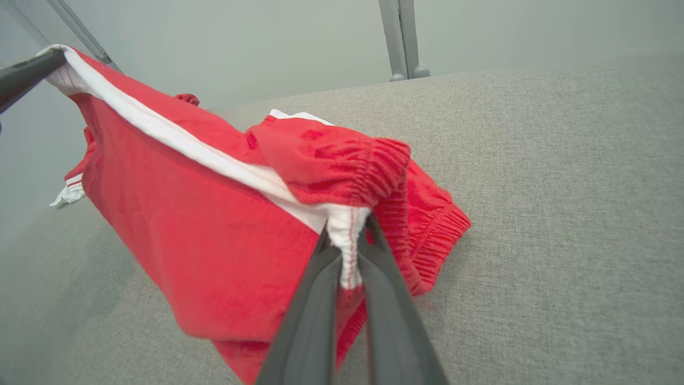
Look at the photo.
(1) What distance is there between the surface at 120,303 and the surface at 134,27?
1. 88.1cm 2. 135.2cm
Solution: 1. 88.1cm
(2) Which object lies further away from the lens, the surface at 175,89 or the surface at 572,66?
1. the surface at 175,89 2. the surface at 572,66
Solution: 1. the surface at 175,89
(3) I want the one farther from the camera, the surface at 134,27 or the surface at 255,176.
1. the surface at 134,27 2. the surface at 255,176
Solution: 1. the surface at 134,27
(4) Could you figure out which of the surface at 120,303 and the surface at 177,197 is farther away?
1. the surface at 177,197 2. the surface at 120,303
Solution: 2. the surface at 120,303
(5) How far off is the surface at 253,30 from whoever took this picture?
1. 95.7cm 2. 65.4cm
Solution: 2. 65.4cm
